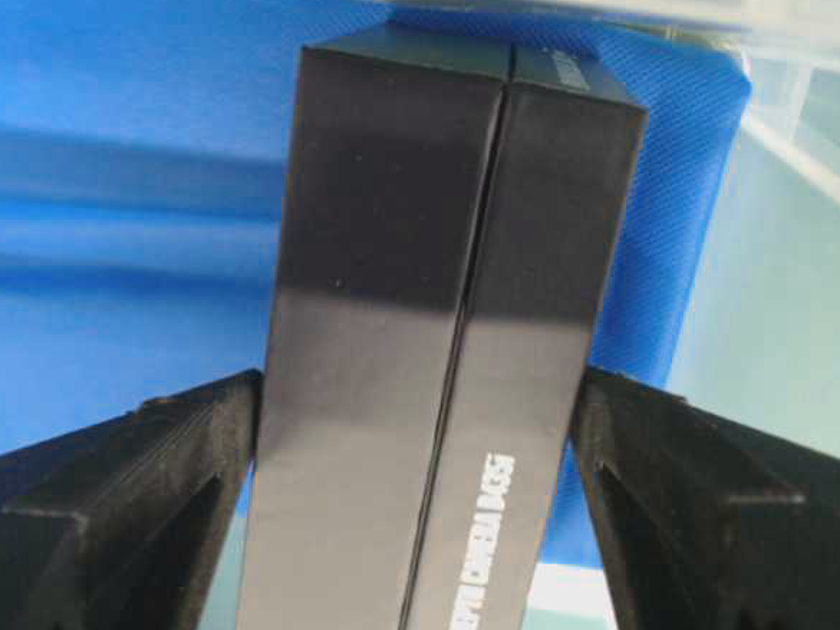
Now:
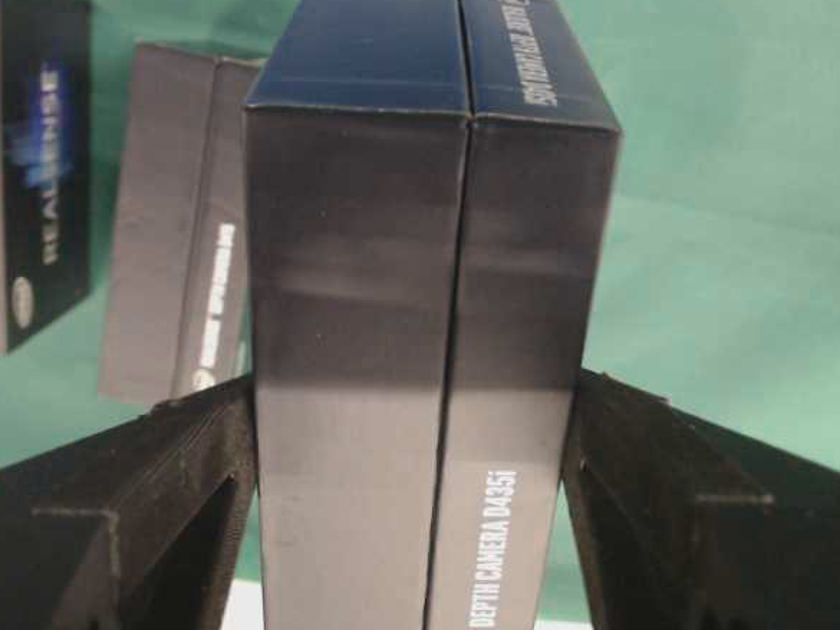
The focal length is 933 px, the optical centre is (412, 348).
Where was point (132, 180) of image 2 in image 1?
out of view
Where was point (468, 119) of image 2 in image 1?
moved
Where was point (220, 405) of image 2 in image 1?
on the gripper
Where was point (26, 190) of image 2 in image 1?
out of view
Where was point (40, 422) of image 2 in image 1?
out of view
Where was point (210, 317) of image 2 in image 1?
out of view
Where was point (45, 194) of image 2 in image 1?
out of view
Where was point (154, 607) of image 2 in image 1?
on the gripper
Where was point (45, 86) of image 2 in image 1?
out of view
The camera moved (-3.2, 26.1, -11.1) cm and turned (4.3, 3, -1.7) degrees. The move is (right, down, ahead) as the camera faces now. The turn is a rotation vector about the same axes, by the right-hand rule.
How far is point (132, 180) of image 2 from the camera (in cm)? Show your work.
In image 1: out of view, so can't triangulate
Estimated depth ~ 35.8 cm
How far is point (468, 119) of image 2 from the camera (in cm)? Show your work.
In image 1: it moved, so can't triangulate
Estimated depth ~ 12.2 cm
